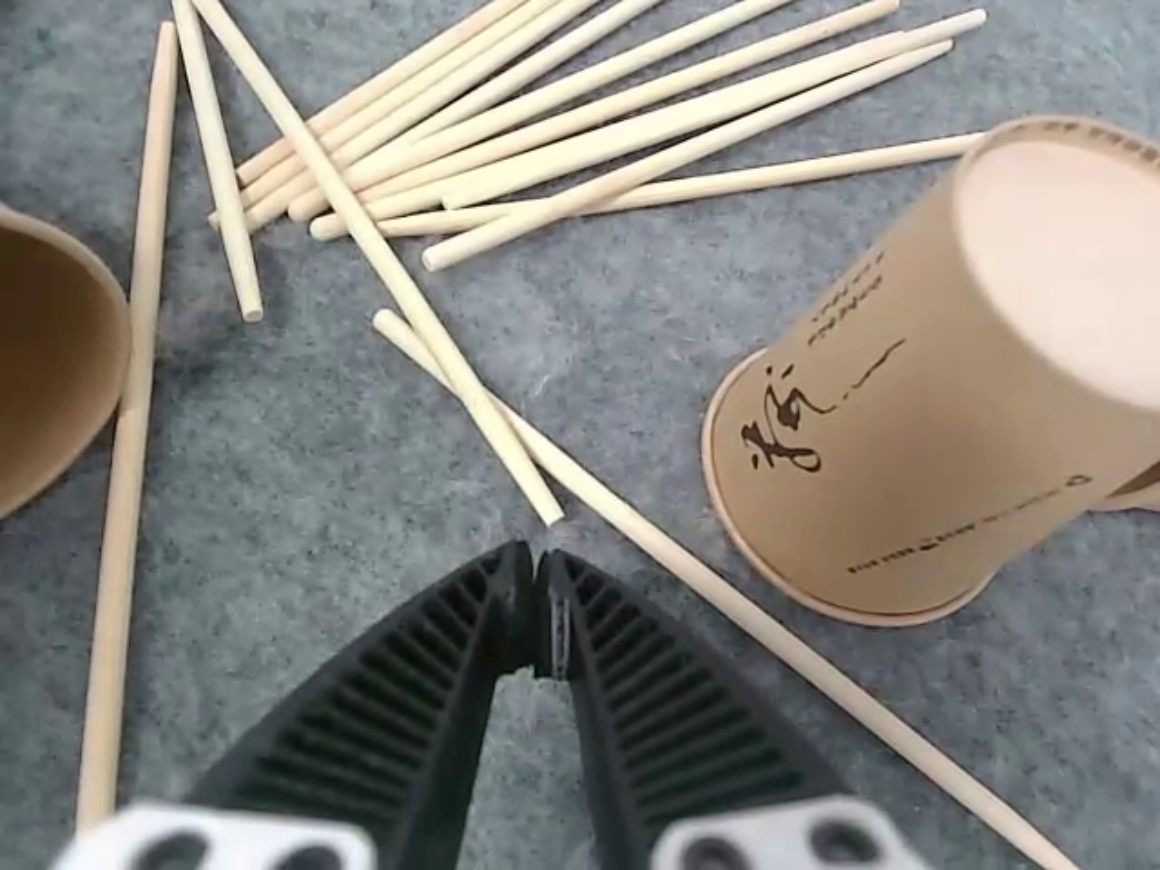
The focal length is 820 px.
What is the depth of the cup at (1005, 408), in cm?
12.4
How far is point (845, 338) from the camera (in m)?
0.13
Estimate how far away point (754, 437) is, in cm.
16.6
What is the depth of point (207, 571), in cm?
16.5
